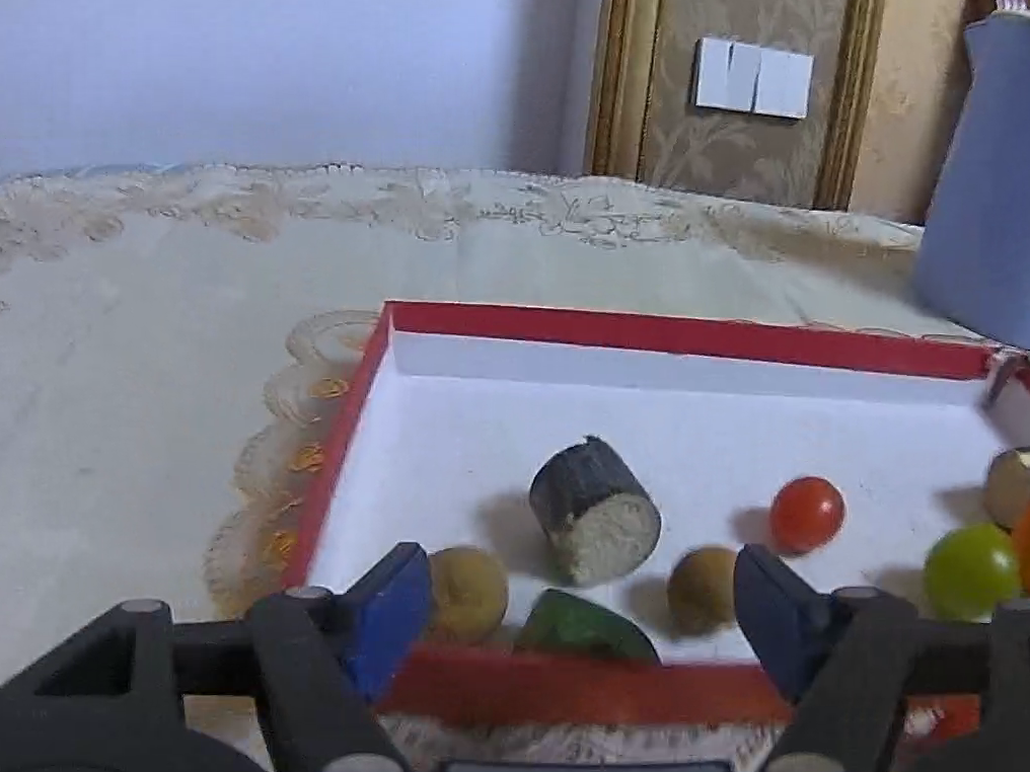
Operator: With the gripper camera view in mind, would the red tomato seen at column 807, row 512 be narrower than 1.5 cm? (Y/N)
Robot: N
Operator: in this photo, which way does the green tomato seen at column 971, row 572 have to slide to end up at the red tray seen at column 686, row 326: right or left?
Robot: left
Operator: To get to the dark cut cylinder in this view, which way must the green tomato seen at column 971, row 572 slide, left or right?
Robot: left
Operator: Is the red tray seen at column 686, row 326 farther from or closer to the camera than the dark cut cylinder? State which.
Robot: farther
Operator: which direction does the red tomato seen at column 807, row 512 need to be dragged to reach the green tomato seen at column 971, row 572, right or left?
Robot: right
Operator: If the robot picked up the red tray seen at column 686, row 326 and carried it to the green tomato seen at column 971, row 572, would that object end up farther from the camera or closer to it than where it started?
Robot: closer
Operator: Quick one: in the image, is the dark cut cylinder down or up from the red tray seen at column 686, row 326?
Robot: down
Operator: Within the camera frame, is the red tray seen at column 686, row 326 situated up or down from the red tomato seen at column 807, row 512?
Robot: up
